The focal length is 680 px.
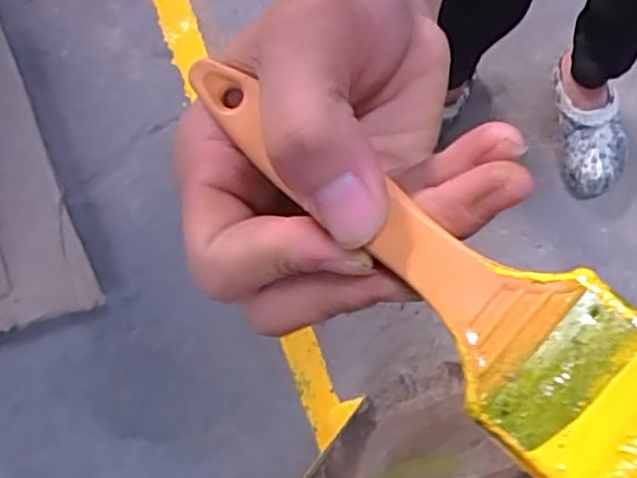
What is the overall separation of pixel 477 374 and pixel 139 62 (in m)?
1.262

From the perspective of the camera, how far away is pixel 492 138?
17.0 cm

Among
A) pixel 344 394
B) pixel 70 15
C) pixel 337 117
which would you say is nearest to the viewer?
pixel 337 117

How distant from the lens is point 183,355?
1.194 meters

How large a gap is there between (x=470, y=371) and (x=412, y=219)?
0.041 m

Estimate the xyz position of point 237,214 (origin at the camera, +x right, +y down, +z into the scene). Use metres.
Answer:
(-0.021, -0.007, 0.189)

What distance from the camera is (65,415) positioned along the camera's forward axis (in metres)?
1.201

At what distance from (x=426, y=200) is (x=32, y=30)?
4.309ft

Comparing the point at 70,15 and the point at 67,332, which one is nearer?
the point at 67,332

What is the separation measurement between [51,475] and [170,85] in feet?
2.336

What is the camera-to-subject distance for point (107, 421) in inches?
47.05

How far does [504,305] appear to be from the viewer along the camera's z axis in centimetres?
16.4

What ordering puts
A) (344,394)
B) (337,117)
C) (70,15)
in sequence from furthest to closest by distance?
(70,15), (344,394), (337,117)

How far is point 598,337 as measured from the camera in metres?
0.157

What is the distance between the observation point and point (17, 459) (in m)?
1.198

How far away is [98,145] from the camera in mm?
1254

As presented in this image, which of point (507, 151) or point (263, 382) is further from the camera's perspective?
point (263, 382)

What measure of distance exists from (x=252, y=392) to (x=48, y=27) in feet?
2.570

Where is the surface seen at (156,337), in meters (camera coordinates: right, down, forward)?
(-0.273, 0.169, 1.201)

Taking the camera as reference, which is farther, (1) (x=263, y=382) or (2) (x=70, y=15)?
(2) (x=70, y=15)

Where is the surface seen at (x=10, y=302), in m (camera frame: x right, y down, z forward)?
(-0.477, 0.099, 1.117)

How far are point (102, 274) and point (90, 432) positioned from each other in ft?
0.881

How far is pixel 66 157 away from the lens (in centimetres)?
123.2
